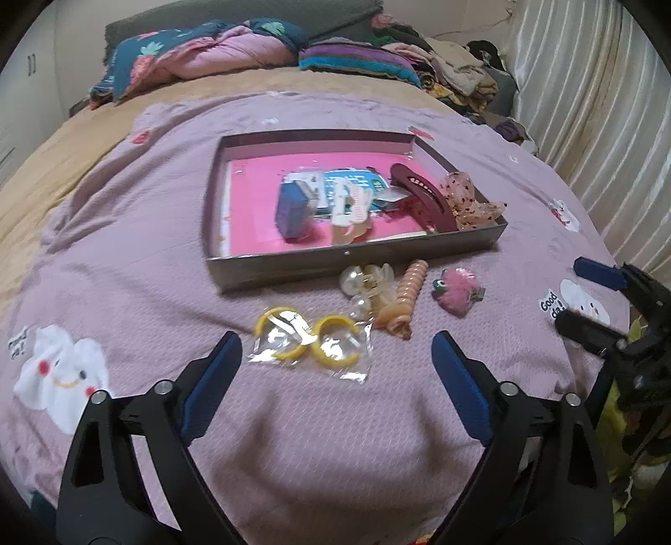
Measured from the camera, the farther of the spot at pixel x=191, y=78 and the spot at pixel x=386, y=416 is the spot at pixel x=191, y=78.
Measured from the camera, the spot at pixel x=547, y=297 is 9.0 inches away.
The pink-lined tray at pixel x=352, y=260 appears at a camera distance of 7.8 inches.
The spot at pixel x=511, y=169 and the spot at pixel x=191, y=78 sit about 50.4 inches from each other.
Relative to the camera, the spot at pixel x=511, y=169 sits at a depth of 17.6 inches.
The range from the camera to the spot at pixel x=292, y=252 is 6.8 inches.
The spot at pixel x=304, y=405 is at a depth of 5.7 inches.
